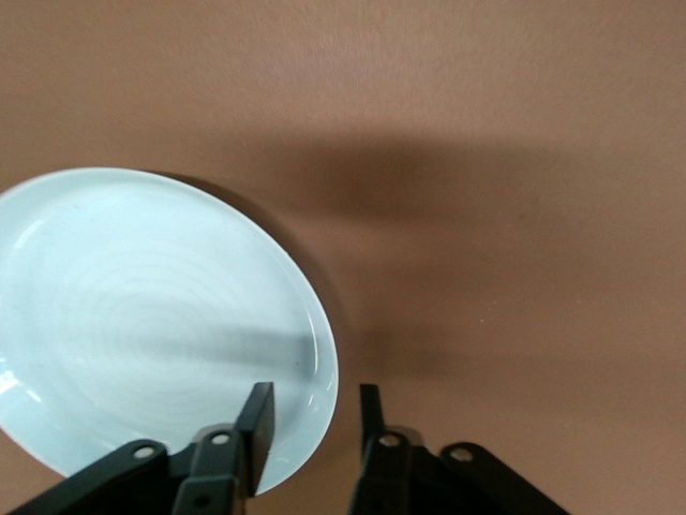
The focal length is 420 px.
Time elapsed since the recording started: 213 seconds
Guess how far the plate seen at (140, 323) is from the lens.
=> about 21 cm
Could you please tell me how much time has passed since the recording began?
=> 213 seconds have passed since the recording started.
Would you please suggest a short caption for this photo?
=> Gripper beside a pale plate
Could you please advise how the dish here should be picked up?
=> Grip it gently but securely by the rim and keep it level, as its glossy surface could be slippery.
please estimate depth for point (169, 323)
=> about 20 cm
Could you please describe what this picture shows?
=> A pale, glossy round plate lies on a plain brown surface, with two black gripper fingers reaching in from the bottom edge and soft shadows to the right.
